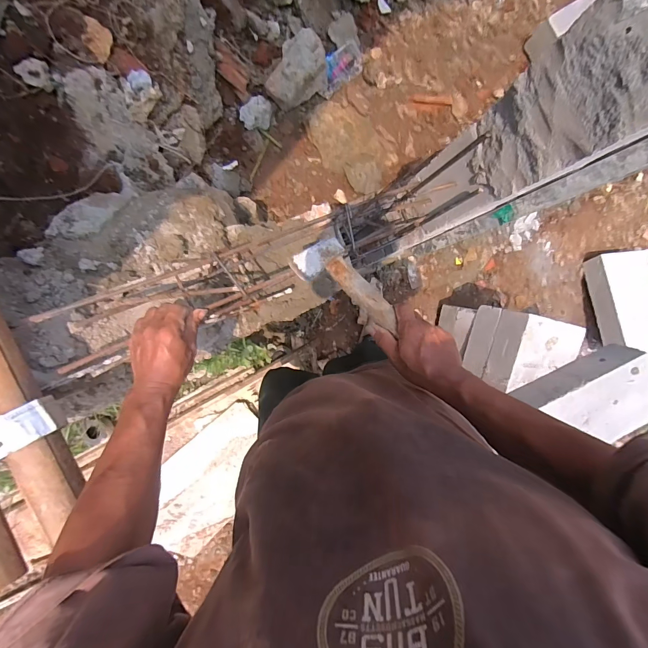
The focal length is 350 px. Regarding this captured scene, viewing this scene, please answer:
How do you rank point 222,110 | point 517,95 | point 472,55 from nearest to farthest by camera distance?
point 517,95 < point 222,110 < point 472,55

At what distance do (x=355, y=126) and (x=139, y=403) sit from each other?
3.077 feet

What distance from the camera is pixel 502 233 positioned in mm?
1312

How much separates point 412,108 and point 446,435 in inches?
43.16

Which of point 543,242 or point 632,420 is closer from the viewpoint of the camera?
point 632,420

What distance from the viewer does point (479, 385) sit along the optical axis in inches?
15.77

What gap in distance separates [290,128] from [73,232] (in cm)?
67.1

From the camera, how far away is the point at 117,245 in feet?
1.93

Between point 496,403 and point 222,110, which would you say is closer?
point 496,403

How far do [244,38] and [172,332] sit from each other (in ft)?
3.04

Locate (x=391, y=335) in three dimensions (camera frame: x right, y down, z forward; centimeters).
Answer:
(9.1, 1.6, 46.5)

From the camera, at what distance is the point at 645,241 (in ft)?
4.47

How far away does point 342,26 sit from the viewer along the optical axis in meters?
0.97

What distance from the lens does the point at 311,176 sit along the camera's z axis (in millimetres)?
1021

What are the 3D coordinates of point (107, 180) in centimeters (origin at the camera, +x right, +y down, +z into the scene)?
(-43.5, -28.7, 70.0)

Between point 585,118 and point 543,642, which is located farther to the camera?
point 585,118

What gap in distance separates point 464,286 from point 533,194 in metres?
0.77

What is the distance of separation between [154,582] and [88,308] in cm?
38.5

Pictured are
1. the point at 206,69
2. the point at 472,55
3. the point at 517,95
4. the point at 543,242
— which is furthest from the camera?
the point at 543,242

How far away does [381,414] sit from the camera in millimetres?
325

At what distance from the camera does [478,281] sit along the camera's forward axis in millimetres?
1313

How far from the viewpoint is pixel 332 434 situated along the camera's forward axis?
35.0 cm

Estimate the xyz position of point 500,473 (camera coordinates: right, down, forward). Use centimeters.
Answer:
(12.5, 10.6, 24.7)
